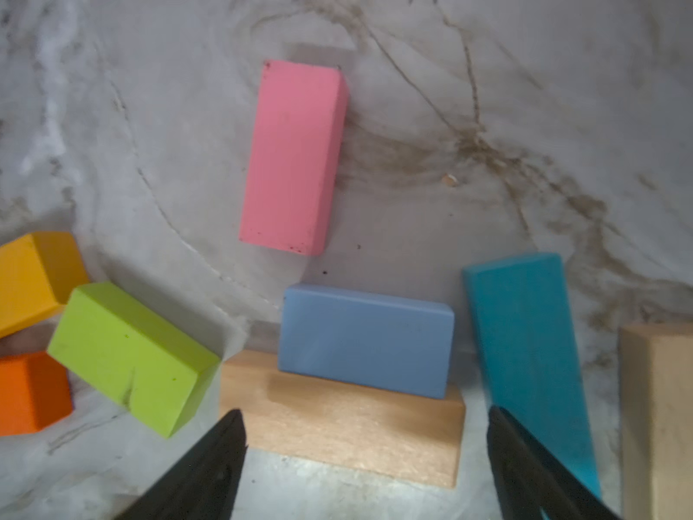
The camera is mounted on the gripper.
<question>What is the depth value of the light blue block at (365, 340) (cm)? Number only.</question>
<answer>10.1</answer>
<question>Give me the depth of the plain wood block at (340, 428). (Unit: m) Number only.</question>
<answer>0.105</answer>
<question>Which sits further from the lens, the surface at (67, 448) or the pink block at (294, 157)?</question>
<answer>surface at (67, 448)</answer>
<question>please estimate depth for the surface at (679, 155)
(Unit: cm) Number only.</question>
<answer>9.2</answer>
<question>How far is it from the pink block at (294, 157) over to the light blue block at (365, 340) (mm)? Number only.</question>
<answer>64</answer>
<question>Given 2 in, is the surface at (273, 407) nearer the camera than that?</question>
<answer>No</answer>
